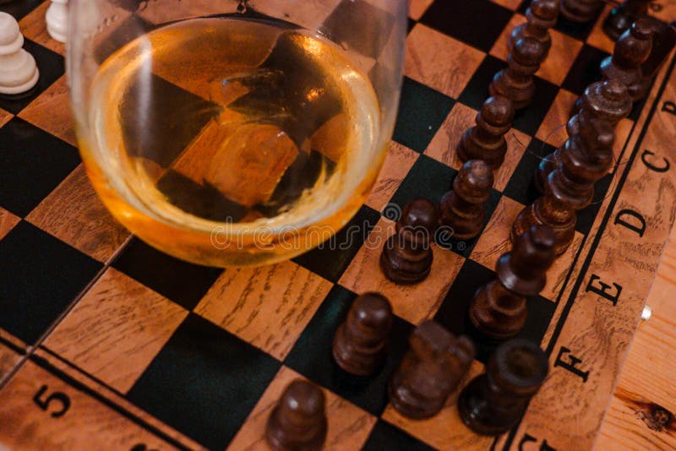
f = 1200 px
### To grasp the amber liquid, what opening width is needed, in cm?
Just about 8.2 centimetres.

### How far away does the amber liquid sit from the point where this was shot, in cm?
Maybe 33.5 centimetres.

